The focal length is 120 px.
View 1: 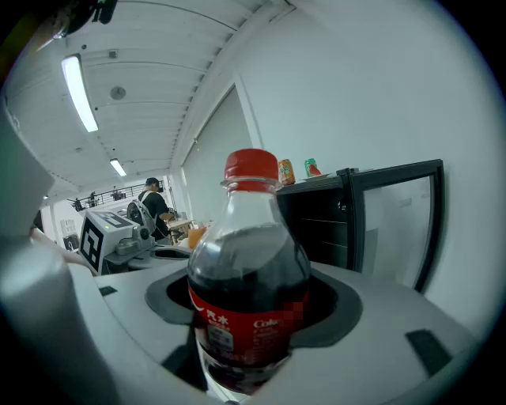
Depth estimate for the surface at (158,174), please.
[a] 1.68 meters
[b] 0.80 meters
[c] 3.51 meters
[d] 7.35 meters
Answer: c
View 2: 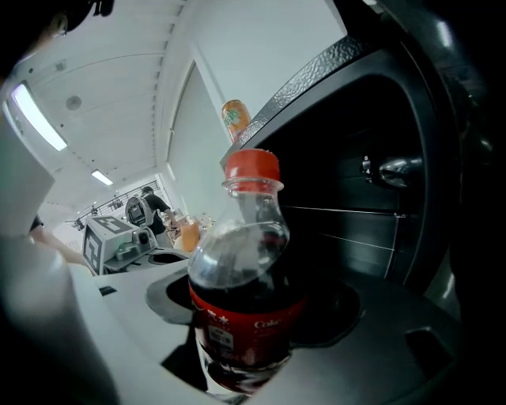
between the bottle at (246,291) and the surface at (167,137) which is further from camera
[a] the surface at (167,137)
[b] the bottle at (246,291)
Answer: a
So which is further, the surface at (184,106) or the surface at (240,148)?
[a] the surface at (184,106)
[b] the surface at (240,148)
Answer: a
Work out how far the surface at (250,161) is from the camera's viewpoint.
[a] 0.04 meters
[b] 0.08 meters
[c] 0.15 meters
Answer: b
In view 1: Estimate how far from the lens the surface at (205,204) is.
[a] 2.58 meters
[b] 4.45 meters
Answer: a
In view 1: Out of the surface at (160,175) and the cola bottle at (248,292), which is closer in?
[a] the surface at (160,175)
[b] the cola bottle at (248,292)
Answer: b
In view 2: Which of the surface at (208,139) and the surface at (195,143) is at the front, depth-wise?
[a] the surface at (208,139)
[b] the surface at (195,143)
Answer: a
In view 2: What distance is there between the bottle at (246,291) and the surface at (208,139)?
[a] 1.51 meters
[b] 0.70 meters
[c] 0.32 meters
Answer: a
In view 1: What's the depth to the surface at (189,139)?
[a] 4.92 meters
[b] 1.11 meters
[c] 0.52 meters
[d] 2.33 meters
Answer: d
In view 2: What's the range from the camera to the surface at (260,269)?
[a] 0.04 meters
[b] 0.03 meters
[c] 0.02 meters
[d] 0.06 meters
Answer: d
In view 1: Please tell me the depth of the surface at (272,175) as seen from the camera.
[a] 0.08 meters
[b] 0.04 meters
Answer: a
